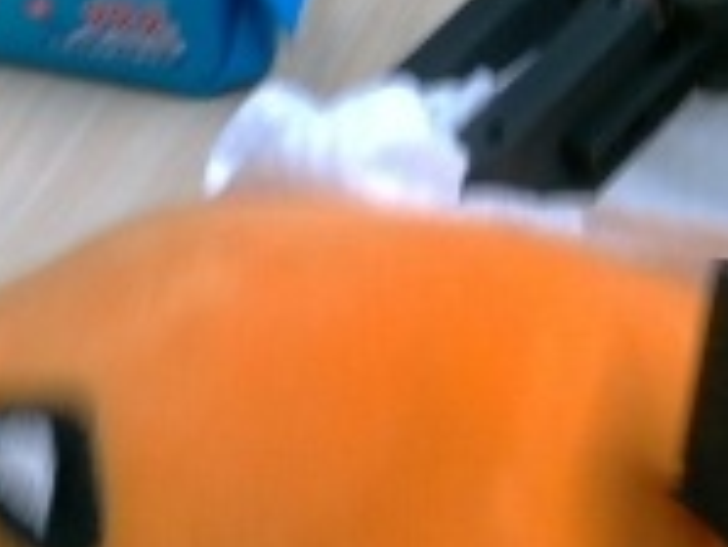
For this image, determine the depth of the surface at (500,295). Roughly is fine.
113 mm.
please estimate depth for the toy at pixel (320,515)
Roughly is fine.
95 mm.
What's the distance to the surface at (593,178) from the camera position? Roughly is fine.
156 mm.
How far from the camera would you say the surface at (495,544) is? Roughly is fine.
95 mm.
